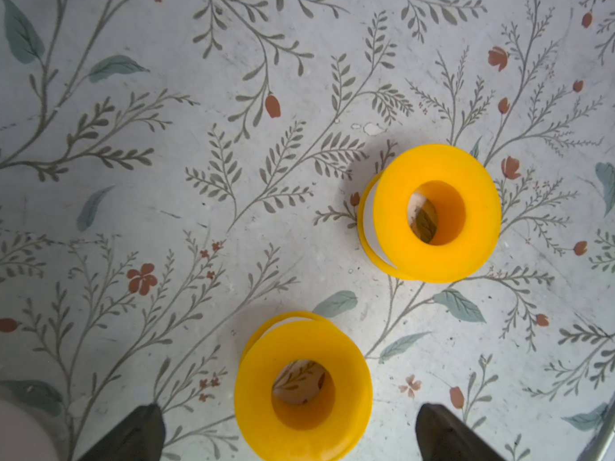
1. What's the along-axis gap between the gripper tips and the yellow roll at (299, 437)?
0.017 metres ahead.
